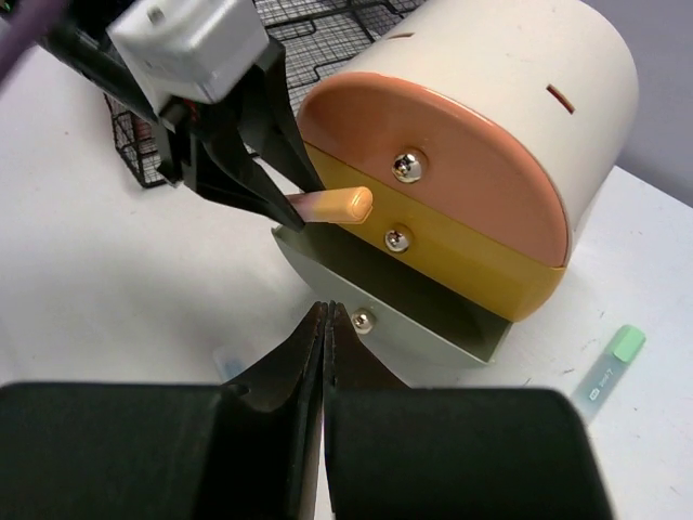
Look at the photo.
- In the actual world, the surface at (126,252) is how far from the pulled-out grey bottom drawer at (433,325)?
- Approximately 36.4cm.
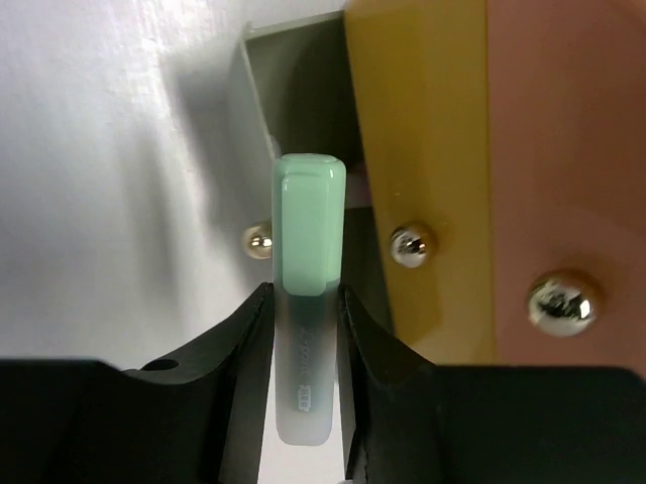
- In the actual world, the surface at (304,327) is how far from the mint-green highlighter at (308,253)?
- Approximately 2.8cm.
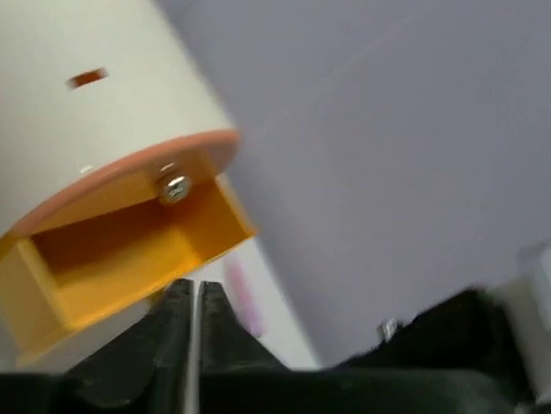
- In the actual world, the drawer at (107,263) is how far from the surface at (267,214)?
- Approximately 39.3cm.
